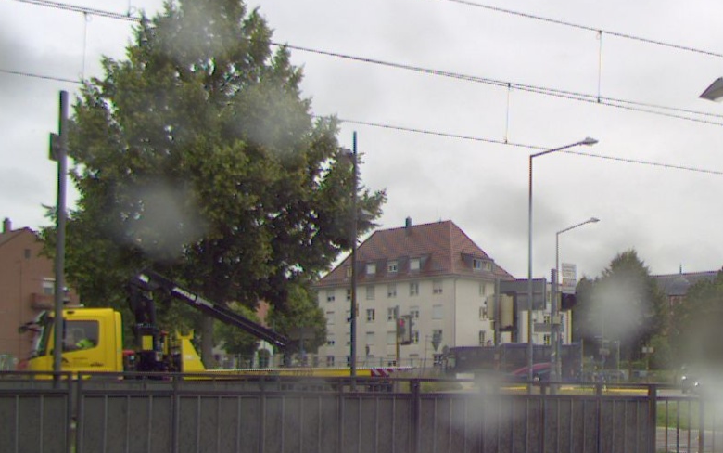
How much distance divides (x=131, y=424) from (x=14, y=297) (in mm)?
80673

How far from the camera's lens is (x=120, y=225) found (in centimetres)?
3232

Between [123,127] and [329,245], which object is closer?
[123,127]

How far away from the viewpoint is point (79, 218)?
1204 inches

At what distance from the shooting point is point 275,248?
1309 inches

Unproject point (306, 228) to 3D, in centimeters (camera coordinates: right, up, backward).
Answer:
(-197, -14, -3504)

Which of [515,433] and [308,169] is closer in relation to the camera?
[515,433]

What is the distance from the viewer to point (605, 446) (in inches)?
357

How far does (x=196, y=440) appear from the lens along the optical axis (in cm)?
747

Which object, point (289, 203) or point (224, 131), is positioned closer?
point (224, 131)

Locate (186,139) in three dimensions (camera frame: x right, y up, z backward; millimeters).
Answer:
(-5340, 2513, -30285)

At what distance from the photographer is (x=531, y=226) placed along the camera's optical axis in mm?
20841

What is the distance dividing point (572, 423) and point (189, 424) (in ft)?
12.4

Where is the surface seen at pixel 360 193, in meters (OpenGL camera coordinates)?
(0.02, 1.07, -32.31)

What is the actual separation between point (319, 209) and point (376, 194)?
2.43 metres

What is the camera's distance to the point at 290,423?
7.76 metres

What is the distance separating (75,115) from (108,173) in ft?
7.73

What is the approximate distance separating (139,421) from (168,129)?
2519cm

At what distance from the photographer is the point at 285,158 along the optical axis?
32.2 meters

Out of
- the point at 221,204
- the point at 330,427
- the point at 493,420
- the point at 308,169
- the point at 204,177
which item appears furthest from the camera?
the point at 308,169

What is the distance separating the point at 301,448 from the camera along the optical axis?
7785 mm

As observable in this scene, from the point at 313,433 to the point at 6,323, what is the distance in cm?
8032

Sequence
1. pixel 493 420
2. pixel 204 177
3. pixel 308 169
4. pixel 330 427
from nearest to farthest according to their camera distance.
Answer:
pixel 330 427, pixel 493 420, pixel 204 177, pixel 308 169
